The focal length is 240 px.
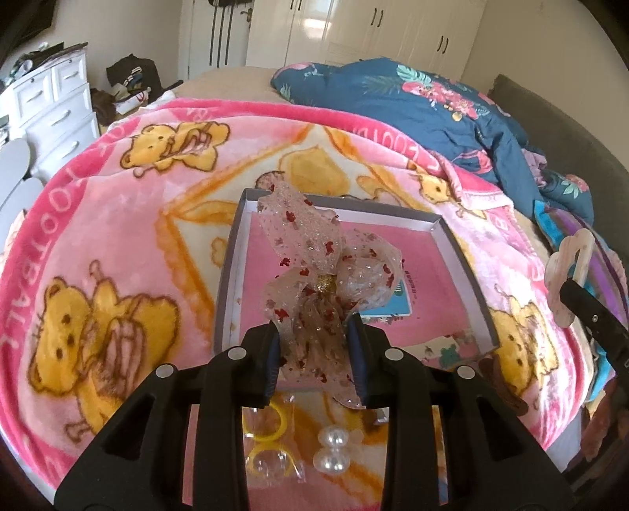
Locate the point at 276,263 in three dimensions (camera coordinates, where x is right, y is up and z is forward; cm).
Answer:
(-4.3, -1.4, 26.9)

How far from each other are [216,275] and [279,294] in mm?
166

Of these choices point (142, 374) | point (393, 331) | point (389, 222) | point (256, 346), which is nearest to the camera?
point (256, 346)

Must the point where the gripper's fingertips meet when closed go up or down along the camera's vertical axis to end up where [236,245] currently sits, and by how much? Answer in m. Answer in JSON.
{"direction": "up", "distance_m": 0.040}

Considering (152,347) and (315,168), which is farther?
(315,168)

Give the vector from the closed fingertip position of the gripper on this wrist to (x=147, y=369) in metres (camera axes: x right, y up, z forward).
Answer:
(-0.149, -0.071, 0.028)

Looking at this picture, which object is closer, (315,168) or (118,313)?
(118,313)

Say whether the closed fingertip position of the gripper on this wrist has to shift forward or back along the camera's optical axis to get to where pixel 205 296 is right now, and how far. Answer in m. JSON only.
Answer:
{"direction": "forward", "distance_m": 0.093}

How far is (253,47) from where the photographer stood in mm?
1707

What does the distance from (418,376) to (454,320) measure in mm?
255

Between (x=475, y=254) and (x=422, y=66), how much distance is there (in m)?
2.68

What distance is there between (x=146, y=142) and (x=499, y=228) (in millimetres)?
773

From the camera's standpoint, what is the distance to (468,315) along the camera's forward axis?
0.27 metres

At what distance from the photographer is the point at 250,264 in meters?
0.26

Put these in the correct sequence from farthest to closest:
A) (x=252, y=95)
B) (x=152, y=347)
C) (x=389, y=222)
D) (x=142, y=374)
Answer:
(x=252, y=95)
(x=389, y=222)
(x=152, y=347)
(x=142, y=374)

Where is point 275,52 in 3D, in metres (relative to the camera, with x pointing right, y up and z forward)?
(-0.386, 1.959, 1.786)

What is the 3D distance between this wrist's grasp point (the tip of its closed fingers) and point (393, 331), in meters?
0.15

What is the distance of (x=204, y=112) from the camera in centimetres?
46.4

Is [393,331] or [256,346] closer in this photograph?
[256,346]

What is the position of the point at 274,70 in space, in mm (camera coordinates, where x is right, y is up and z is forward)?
(-227, 1043, 1104)

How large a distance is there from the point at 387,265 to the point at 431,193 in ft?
1.35

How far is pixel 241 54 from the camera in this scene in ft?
6.96

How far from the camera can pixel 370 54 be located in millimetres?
1830

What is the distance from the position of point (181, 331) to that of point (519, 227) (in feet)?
2.51

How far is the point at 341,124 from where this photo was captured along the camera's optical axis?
19.37 inches

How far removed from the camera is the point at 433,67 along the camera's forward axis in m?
1.87

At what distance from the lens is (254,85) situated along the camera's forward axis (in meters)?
0.82
